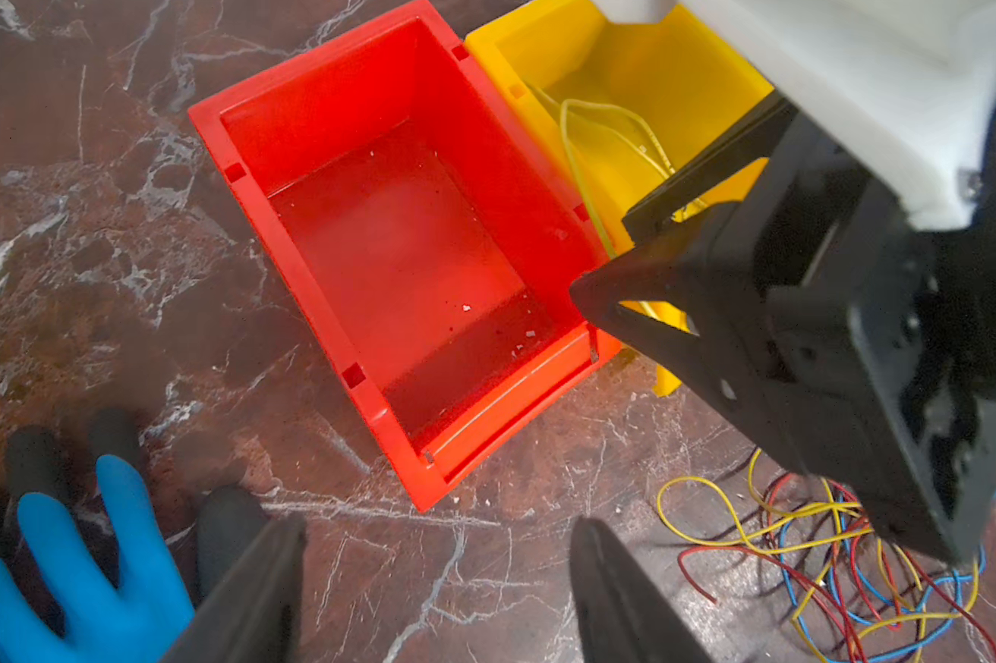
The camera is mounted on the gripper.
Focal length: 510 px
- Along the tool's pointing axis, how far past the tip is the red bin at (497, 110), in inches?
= 7
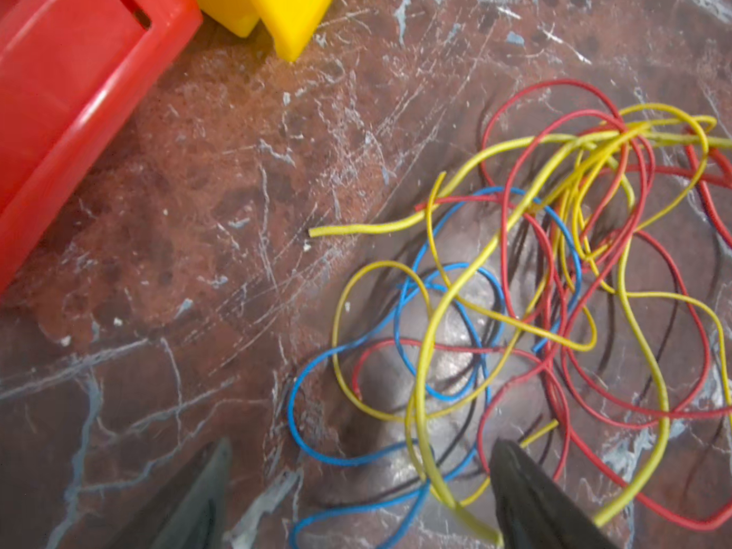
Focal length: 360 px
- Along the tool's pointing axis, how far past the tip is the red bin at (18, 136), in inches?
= 1
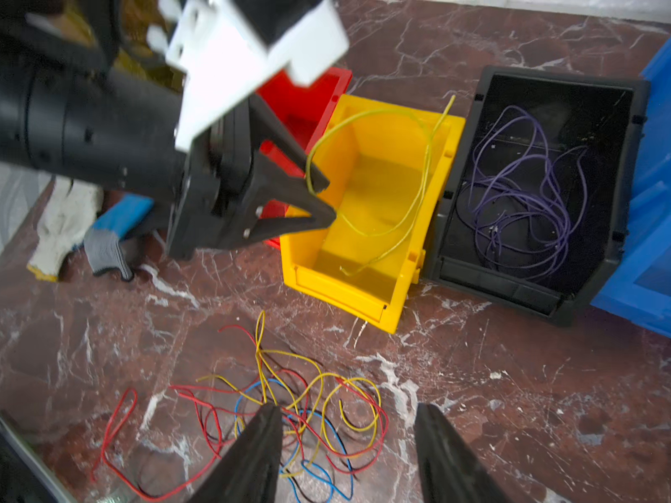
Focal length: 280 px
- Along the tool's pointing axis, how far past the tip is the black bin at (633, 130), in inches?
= 6
